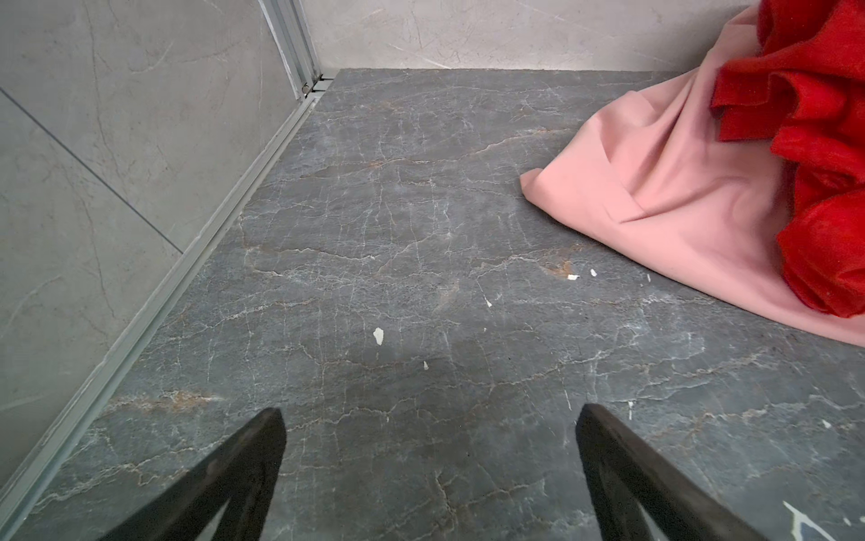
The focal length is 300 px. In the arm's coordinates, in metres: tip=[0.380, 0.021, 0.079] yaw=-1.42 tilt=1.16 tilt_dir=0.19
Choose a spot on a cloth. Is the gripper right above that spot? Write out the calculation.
Cloth: at (791, 94)
Where the gripper would land: (442, 465)
Offset right in the image ≈ 0.207 m
Offset up in the image ≈ 0.151 m
Image right, in the arm's axes = (cos(yaw), sin(yaw)) = (cos(-1.42), sin(-1.42)) = (0.150, -0.989)
Image up, in the arm's axes = (-sin(yaw), cos(yaw)) = (0.989, 0.150)
Move = offset right * image right + offset up * image up = 0.207 * (0.150, -0.989) + 0.151 * (0.989, 0.150) = (0.180, -0.182) m
Target = tip + move = (0.380, 0.021) + (0.180, -0.182) = (0.560, -0.161) m
Distance to move = sqrt(0.180^2 + (-0.182)^2) = 0.256 m
Lined up (within 0.02 m)? 0.256 >= 0.02, so no
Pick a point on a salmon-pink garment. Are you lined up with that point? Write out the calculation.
Salmon-pink garment: at (656, 217)
Where the gripper would land: (442, 465)
Offset right in the image ≈ 0.135 m
Offset up in the image ≈ 0.111 m
Image right, in the arm's axes = (cos(yaw), sin(yaw)) = (cos(-1.42), sin(-1.42)) = (0.150, -0.989)
Image up, in the arm's axes = (-sin(yaw), cos(yaw)) = (0.989, 0.150)
Move = offset right * image right + offset up * image up = 0.135 * (0.150, -0.989) + 0.111 * (0.989, 0.150) = (0.130, -0.117) m
Target = tip + move = (0.380, 0.021) + (0.130, -0.117) = (0.510, -0.096) m
Distance to move = sqrt(0.130^2 + (-0.117)^2) = 0.175 m
Lined up (within 0.02 m)? 0.175 >= 0.02, so no
